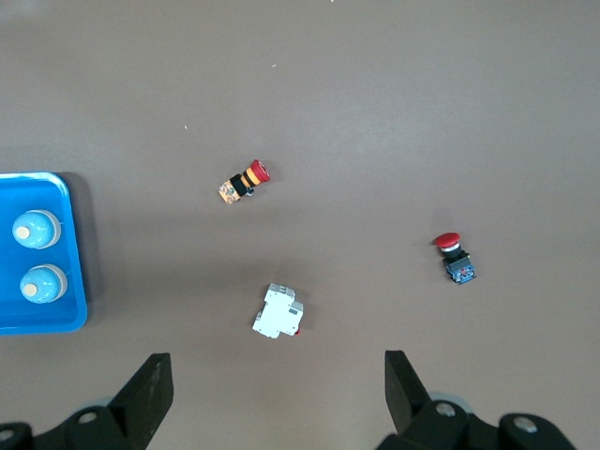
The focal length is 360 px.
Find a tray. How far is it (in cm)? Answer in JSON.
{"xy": [40, 189], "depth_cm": 58.3}
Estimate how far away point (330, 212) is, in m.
0.587
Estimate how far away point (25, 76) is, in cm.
55.8
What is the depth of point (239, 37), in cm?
54.4
